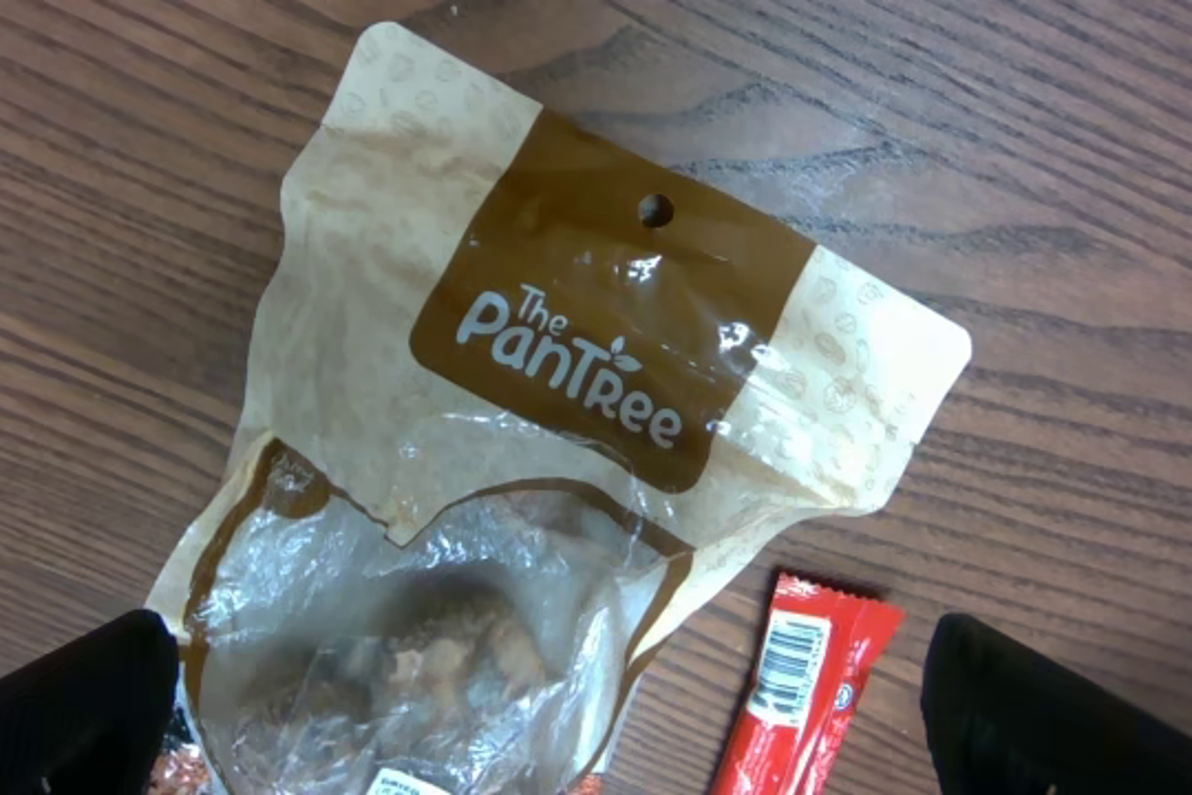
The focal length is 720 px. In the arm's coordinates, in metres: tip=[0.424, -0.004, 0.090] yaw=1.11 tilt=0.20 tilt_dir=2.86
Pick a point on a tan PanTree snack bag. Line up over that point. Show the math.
Tan PanTree snack bag: pixel (586, 378)
Spot straight below the gripper: (547, 474)
Gap right in the picture ~ 0.009 m
Gap up in the picture ~ 0.021 m
Picture right, in the arm's axes = (cos(yaw), sin(yaw)) = (cos(1.11), sin(1.11)) = (0.445, 0.896)
Picture up, in the arm's axes = (-sin(yaw), cos(yaw)) = (-0.896, 0.445)
Move = gap right * picture right + gap up * picture up = 0.009 * (0.445, 0.896) + 0.021 * (-0.896, 0.445) = (-0.015, 0.017) m
Goal = tip + move = (0.424, -0.004) + (-0.015, 0.017) = (0.409, 0.013) m
Length of the move = sqrt((-0.015)**2 + 0.017**2) = 0.023 m
Lined up before the move (within 0.02 m)? 0.023 >= 0.02, so no
